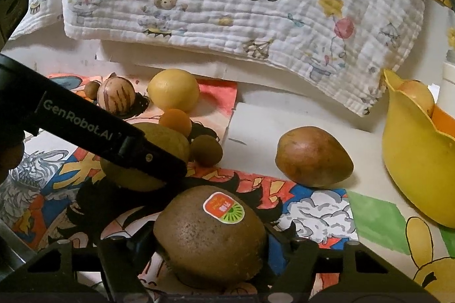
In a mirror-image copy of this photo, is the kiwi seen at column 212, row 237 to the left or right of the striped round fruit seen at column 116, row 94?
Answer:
Left
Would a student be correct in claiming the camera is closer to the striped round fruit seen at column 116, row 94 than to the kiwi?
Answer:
No
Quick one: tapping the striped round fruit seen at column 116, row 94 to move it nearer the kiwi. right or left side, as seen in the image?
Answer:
Left
